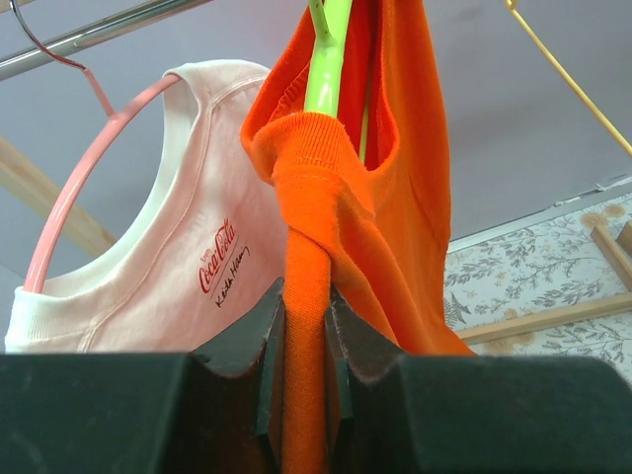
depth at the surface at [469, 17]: 432mm.
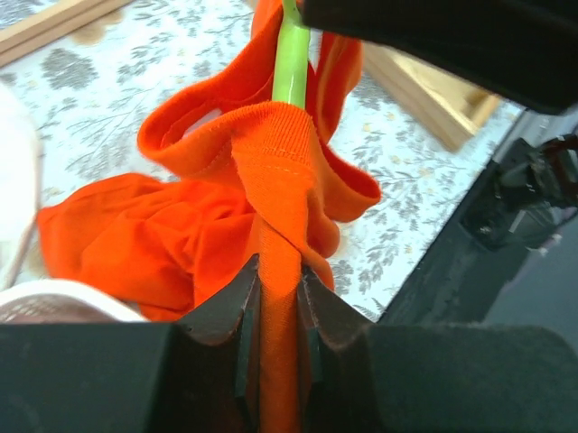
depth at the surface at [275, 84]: 128mm.
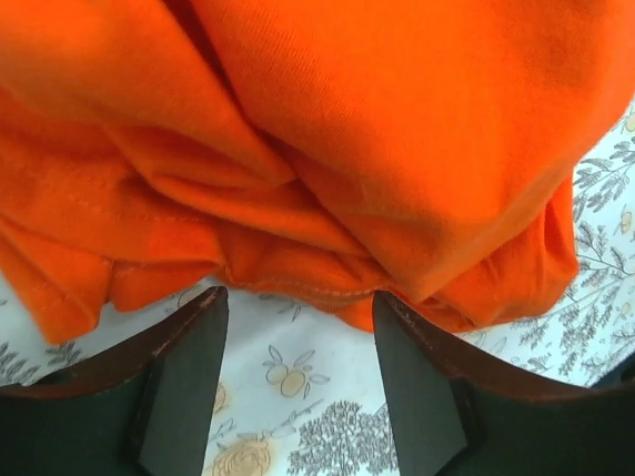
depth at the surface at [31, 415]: 43mm.
